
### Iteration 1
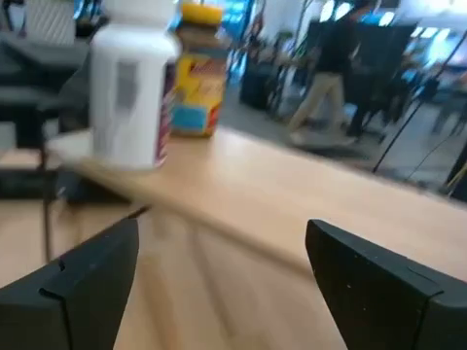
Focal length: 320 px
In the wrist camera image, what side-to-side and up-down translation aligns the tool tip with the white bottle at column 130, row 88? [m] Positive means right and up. [-0.056, +0.036]

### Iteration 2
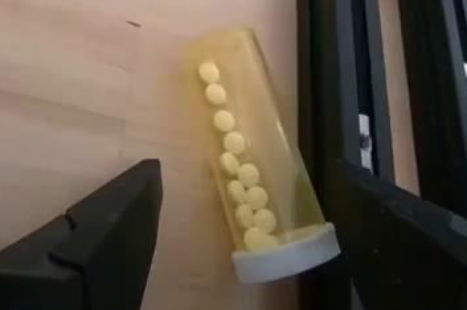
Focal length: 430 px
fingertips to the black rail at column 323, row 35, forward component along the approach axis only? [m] 0.037
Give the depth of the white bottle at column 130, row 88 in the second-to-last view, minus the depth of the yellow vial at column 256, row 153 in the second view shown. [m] 0.104
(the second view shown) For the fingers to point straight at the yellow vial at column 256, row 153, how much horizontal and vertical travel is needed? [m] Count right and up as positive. [+0.002, +0.004]
